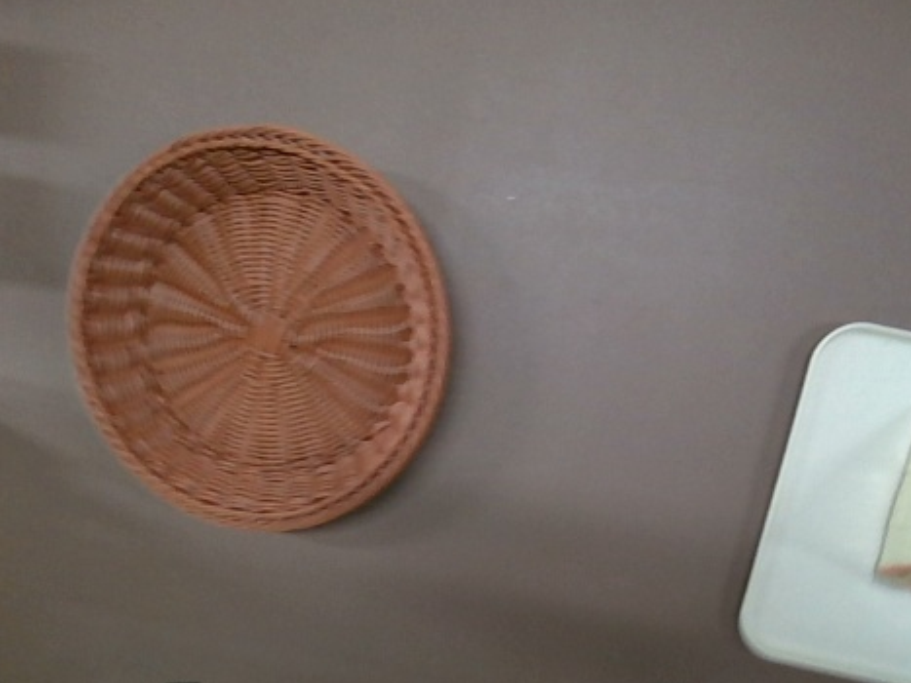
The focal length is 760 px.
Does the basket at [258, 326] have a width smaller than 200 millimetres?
No

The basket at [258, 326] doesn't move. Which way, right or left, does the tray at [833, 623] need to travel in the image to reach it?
Left

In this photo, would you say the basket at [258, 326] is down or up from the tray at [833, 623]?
Up

